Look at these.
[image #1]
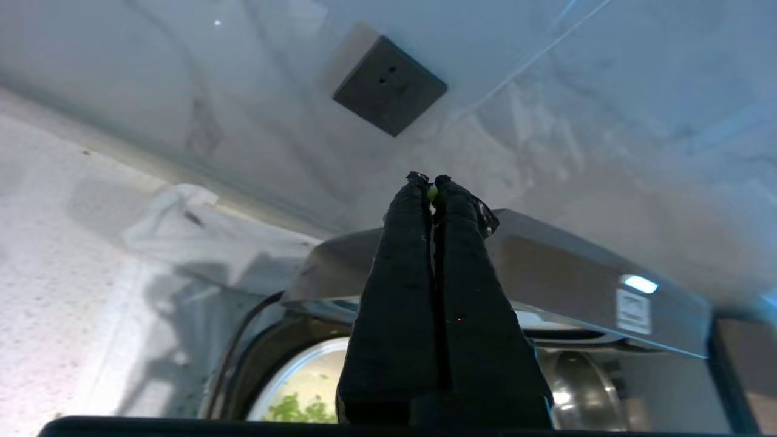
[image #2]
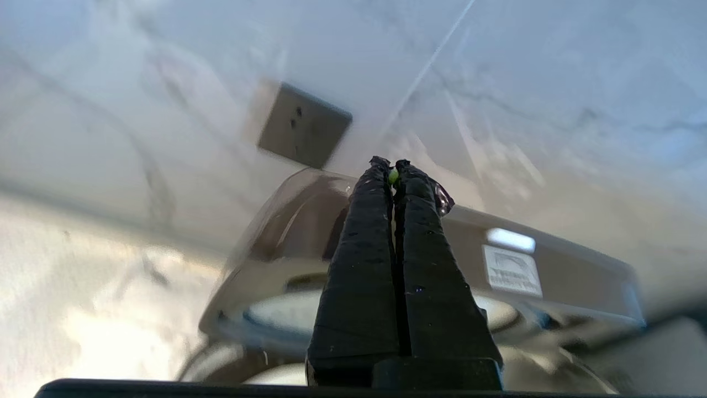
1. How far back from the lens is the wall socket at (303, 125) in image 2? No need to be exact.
About 0.43 m.
